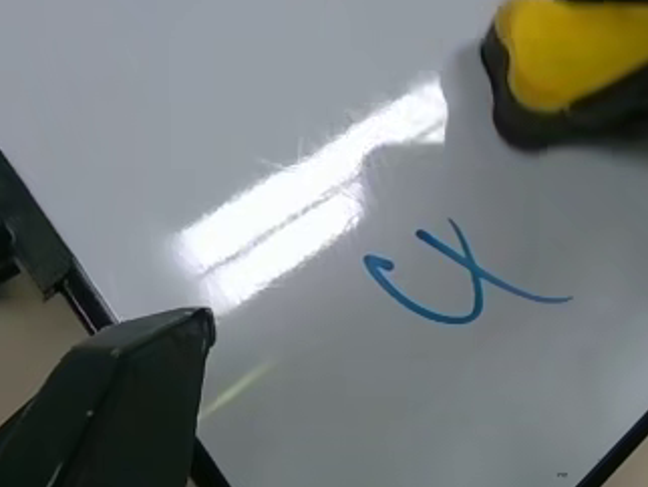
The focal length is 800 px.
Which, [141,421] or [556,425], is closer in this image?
[141,421]

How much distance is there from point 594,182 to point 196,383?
148mm

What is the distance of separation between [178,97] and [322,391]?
72mm

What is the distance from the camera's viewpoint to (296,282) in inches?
6.97

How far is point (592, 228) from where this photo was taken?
0.210m

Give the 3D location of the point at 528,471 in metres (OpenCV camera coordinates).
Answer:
(0.048, 0.054, 0.182)

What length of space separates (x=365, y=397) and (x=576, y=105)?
8.8cm

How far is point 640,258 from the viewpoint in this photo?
0.212 meters

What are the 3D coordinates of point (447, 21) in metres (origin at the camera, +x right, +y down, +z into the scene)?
(0.033, -0.060, 0.213)

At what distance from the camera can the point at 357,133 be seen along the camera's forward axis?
19.3 cm

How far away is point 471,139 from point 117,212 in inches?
3.56

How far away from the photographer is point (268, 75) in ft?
0.622

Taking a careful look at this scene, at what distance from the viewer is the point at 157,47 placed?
0.597 feet

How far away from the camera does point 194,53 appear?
7.28 inches

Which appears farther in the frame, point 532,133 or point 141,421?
point 532,133

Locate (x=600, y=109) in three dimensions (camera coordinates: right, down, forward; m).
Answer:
(0.067, -0.033, 0.188)

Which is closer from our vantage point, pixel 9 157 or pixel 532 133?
pixel 9 157

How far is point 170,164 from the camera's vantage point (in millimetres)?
175

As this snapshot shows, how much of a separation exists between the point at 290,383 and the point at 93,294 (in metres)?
0.044

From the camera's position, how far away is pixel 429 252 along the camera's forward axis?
7.51 inches

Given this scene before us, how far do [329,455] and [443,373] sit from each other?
0.034 metres

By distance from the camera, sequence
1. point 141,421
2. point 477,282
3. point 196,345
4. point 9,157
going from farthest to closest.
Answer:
point 477,282 → point 9,157 → point 196,345 → point 141,421

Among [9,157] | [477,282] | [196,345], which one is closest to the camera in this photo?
[196,345]
